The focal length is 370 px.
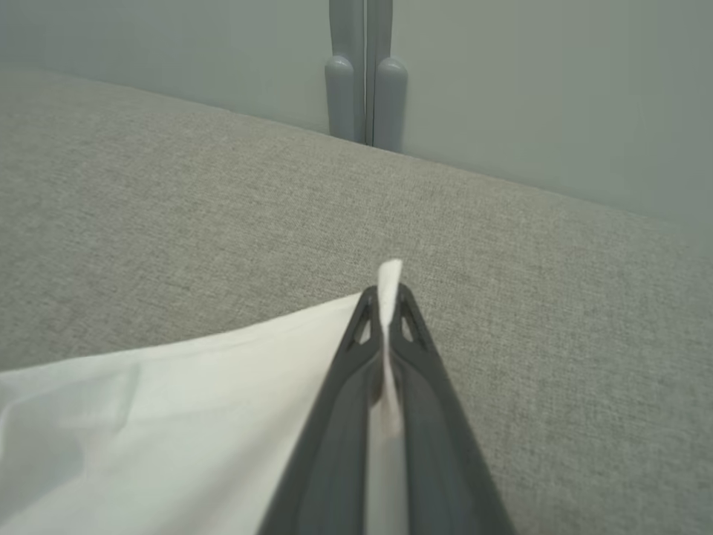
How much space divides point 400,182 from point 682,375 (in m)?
0.16

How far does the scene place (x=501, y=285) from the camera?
166mm

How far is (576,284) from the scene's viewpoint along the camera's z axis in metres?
0.17

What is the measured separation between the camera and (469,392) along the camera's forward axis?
0.14 m

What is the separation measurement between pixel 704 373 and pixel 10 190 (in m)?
0.33

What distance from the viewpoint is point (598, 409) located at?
0.444 feet

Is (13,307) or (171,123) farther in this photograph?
(171,123)

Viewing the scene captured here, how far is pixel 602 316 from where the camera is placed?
0.521 feet

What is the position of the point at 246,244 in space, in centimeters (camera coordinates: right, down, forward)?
(-5.1, -1.1, 17.2)

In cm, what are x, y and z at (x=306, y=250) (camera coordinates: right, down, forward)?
(-2.3, -0.8, 17.1)

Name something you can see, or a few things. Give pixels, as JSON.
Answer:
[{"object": "grey fitting", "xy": [364, 74]}]

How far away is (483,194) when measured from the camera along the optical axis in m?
0.20

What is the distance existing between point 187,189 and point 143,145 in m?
0.05

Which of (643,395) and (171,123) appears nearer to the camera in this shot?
(643,395)

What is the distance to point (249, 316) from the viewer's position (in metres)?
0.15

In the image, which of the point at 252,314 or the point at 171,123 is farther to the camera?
the point at 171,123

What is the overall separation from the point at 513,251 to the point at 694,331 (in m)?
0.09

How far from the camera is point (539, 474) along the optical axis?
123mm
